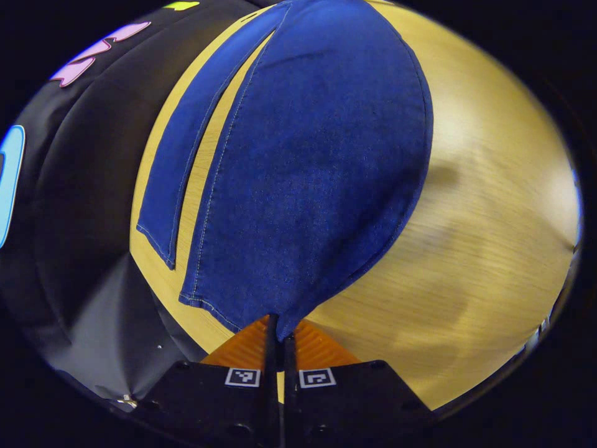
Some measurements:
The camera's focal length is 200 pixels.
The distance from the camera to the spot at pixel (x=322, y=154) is 4.9 inches.
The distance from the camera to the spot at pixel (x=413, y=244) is 3.7 inches.
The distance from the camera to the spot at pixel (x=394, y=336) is 3.7 inches.
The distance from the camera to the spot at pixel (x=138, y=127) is 14.8 inches.
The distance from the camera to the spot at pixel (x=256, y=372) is 2.2 inches.
